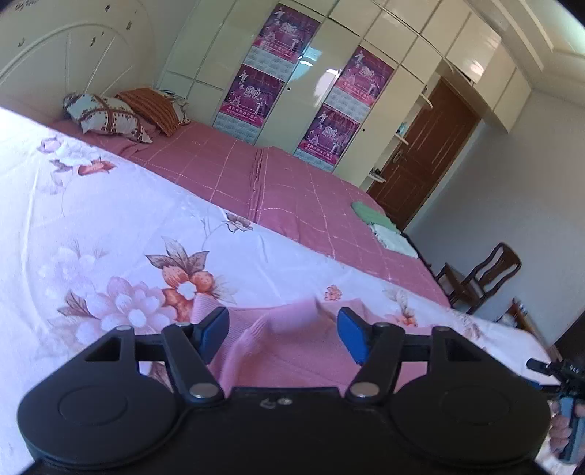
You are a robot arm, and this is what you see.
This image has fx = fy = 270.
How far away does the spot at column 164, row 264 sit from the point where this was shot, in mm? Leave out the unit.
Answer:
220
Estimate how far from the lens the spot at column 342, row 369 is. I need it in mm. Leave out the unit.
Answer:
199
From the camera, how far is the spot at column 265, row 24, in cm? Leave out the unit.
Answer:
155.0
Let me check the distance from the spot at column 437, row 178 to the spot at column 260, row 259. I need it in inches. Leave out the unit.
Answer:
133.2
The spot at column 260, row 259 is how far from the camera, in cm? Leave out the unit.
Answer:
29.2
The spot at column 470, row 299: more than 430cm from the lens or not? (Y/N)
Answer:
N
